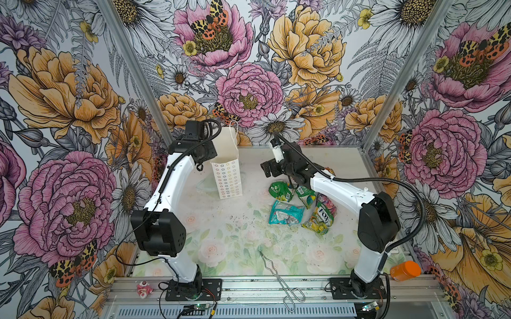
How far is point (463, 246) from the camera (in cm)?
68.0
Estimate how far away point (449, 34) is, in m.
0.722
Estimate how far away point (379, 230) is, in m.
0.484
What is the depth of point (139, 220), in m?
0.446
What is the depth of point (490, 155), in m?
0.597
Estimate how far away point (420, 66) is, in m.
0.848
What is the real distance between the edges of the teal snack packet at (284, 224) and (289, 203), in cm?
9.8
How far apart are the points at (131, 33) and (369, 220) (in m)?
1.061
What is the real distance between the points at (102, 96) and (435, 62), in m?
1.245
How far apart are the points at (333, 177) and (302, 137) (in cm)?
68.8
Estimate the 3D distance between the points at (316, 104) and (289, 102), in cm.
14.4
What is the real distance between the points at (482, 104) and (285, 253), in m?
0.831
